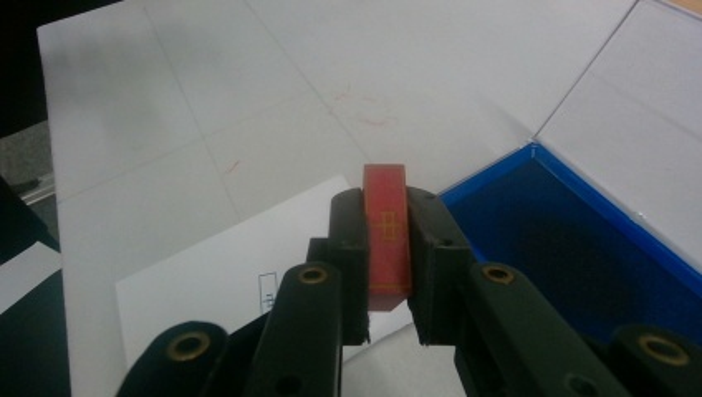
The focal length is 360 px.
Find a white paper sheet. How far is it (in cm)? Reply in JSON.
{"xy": [212, 285], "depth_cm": 20.1}
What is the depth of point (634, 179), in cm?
21.2
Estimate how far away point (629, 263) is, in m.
0.171
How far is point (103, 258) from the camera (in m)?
0.218
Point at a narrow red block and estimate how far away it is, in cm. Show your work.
Location: (383, 176)
Opposite edges: (384, 163), (391, 310)
Size in the image = sqrt((391 - 384)**2 + (310 - 163)**2) = 147 px
Physical size ~ 4.0 cm
Distance from the camera = focal length * physical size / size in the image = 360 * 4.0 / 147 = 9.8 cm
